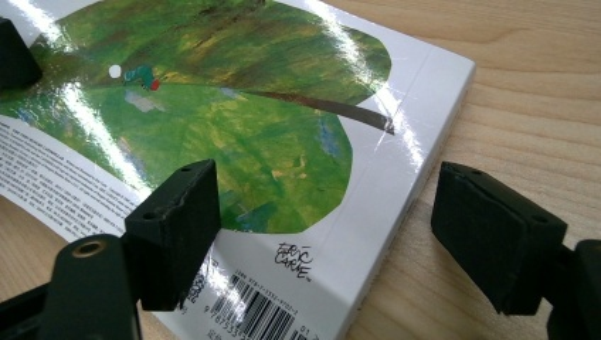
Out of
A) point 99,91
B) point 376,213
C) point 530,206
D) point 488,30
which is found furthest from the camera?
point 488,30

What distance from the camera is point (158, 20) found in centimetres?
12.9

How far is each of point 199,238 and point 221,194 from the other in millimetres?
21

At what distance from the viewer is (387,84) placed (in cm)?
10.1

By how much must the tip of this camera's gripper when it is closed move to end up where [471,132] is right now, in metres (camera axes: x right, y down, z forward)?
(0.056, -0.021, 0.005)

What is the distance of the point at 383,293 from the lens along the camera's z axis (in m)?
0.099

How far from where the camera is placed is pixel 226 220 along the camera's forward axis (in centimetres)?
9.3

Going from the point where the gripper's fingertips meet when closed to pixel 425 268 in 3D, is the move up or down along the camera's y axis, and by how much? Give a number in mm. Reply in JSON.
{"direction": "down", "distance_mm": 25}

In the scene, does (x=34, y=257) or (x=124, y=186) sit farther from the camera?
(x=34, y=257)

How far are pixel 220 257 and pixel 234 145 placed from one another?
0.116ft

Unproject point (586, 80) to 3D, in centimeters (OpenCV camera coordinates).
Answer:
(10.7, -3.4, 11.5)

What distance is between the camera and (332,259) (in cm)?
8.5

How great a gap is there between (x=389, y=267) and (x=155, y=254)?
7.3 cm

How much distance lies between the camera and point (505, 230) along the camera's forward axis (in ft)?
0.211

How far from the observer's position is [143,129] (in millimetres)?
106

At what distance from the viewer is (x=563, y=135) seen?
0.107 meters

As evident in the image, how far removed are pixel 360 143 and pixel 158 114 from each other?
0.071 m

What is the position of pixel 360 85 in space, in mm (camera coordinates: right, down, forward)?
(20, -28, 103)

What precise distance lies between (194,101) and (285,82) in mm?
33

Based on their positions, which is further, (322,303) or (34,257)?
(34,257)

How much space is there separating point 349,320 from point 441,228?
38 millimetres

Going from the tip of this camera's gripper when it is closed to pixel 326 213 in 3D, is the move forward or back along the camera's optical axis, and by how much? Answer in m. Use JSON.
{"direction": "back", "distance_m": 0.023}

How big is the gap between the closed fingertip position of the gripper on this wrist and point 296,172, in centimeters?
2.1

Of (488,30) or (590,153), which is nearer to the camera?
(590,153)

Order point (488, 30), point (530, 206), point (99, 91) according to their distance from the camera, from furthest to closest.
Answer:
point (488, 30)
point (99, 91)
point (530, 206)

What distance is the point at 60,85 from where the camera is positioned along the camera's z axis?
0.421ft

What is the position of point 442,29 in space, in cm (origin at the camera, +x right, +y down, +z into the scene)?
(6.8, -6.7, 14.5)
